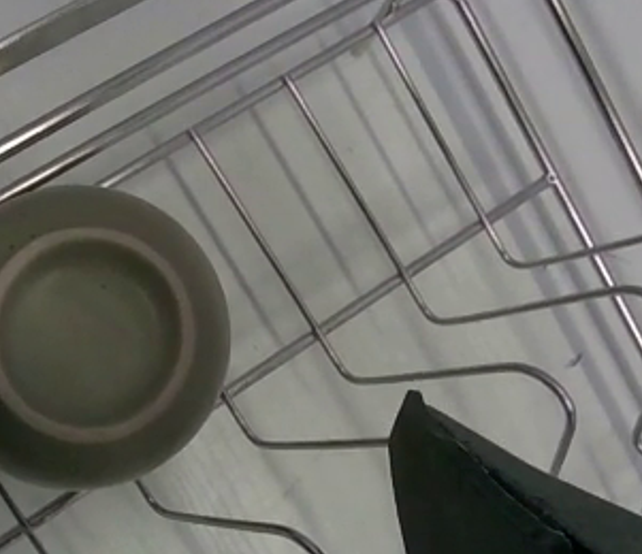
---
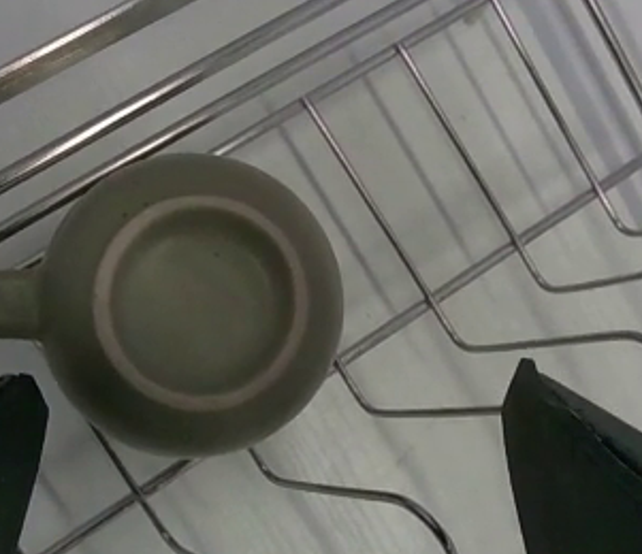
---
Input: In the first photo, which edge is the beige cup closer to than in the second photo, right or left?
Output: left
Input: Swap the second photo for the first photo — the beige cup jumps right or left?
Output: left
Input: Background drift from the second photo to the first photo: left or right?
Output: left
